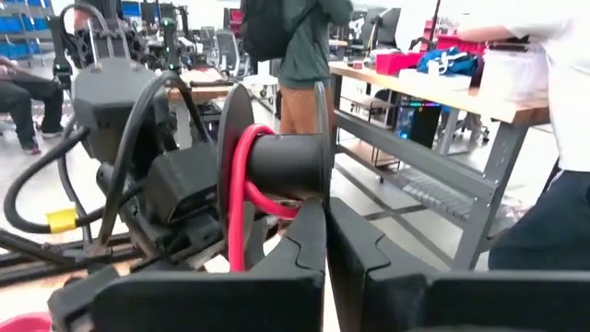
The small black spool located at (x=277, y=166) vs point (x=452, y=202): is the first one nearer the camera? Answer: Yes.
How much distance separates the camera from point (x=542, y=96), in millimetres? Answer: Looks like 995 mm.
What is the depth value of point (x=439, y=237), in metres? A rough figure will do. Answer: About 1.91 m from the camera.
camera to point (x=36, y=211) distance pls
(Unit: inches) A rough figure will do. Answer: It's about 78 in away.
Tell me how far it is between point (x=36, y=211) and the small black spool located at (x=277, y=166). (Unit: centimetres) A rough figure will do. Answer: I get 256 cm.
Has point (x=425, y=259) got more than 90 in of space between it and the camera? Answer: No.
